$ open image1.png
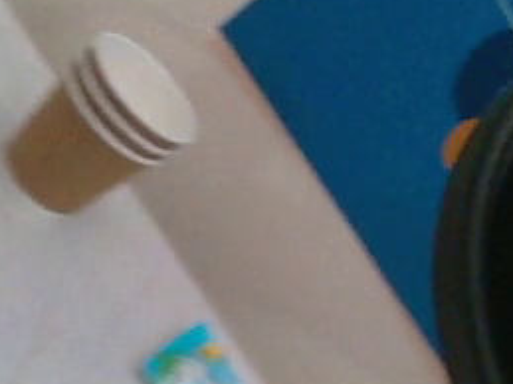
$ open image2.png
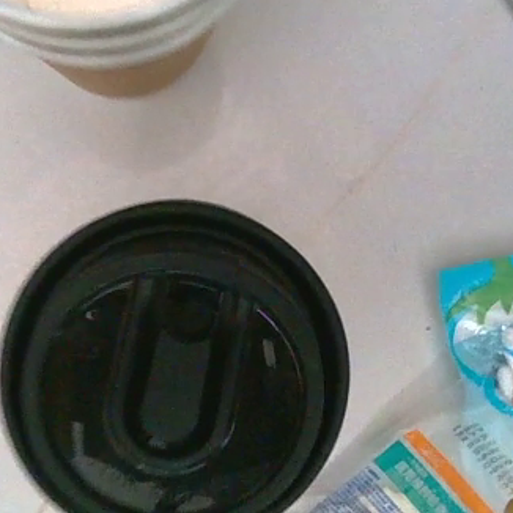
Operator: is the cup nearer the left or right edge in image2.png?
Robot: left
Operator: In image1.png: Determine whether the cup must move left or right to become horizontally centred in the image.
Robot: right
